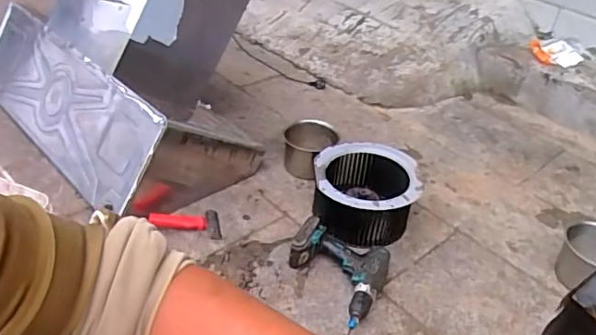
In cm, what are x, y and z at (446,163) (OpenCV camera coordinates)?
(43.9, -1.4, 156.1)

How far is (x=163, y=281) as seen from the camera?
326 mm

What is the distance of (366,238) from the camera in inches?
49.26

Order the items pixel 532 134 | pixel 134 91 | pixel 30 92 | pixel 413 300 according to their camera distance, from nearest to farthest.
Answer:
pixel 413 300, pixel 134 91, pixel 30 92, pixel 532 134

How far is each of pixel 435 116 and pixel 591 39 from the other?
0.765 meters

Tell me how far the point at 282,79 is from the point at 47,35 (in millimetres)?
755

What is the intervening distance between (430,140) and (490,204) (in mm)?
323

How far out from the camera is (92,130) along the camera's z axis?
1323mm

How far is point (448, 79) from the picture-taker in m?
1.911

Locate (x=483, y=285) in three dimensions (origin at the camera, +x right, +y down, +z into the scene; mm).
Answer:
(411, 259, 1179)

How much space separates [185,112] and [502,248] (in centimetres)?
84.0

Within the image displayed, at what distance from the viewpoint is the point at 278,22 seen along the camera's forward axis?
2212 millimetres

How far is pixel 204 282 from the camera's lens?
33.5 centimetres

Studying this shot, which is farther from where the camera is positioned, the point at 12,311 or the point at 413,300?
the point at 413,300

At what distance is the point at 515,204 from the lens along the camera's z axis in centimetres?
140.9

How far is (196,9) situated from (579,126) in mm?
1296

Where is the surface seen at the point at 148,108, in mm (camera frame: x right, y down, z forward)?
(-335, -133, 1198)

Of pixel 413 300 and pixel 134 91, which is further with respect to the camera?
pixel 134 91

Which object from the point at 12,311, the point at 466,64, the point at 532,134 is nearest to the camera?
the point at 12,311

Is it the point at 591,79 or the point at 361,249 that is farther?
the point at 591,79

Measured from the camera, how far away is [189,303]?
324 millimetres

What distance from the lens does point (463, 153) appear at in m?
1.616

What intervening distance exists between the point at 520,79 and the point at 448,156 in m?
0.546
